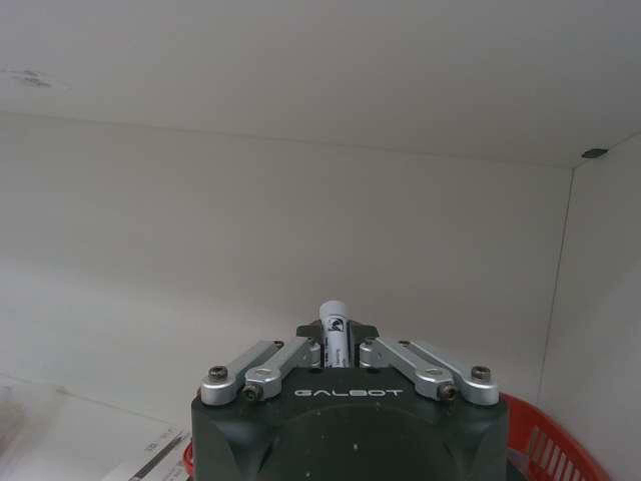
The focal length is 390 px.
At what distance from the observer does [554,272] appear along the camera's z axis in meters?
0.32

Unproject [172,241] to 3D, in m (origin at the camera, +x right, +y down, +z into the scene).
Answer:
(-0.147, -0.003, 0.404)

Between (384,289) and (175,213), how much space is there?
0.730ft

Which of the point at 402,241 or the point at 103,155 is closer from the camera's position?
the point at 402,241

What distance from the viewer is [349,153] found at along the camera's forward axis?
0.36m

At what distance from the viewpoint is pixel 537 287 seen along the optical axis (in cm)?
32.6

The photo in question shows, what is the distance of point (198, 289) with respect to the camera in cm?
40.0

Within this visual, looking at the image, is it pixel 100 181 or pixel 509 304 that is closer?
pixel 509 304

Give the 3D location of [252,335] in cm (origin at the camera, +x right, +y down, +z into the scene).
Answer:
(-6.2, 9.1, 39.0)

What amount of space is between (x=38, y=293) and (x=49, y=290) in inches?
0.63

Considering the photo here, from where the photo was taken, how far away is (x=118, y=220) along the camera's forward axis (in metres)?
0.42

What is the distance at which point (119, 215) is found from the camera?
0.42 meters

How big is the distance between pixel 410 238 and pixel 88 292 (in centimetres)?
34.9

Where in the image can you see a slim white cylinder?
(333,332)

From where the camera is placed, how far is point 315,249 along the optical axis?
1.219 ft

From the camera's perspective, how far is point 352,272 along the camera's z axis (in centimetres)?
36.4

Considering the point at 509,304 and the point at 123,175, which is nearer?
the point at 509,304

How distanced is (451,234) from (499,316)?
80 millimetres
